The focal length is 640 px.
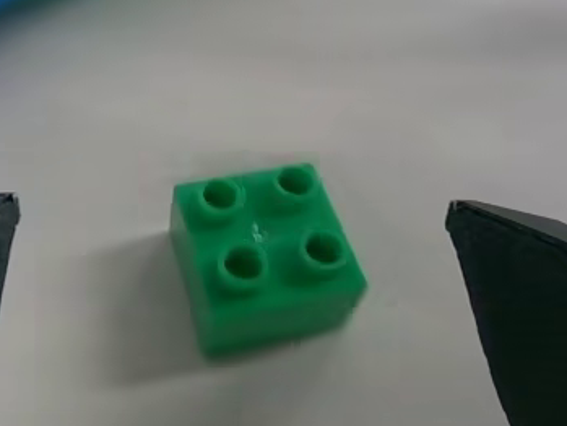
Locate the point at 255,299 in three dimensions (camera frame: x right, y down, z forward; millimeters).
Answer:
(-6, 17, 129)

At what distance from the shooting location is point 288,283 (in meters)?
0.13

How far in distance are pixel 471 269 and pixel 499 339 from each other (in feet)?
0.04

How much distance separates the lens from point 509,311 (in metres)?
0.09

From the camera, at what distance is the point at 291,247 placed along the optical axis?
13.2cm

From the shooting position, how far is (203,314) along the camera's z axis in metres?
0.13

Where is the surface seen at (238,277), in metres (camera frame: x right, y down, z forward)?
(-0.009, 0.013, 0.131)

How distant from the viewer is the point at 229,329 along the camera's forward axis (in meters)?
0.13

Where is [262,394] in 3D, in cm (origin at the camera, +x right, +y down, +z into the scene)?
(-0.5, 3.8, 13.6)

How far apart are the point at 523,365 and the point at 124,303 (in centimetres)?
8.6

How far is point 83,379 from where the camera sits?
0.13m

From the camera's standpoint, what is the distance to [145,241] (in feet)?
0.50

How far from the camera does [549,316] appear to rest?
0.262 feet

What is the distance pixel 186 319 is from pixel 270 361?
2.1 centimetres

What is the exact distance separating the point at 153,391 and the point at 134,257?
0.106 feet

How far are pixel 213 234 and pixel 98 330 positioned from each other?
33mm

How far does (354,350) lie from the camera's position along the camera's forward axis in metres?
0.14
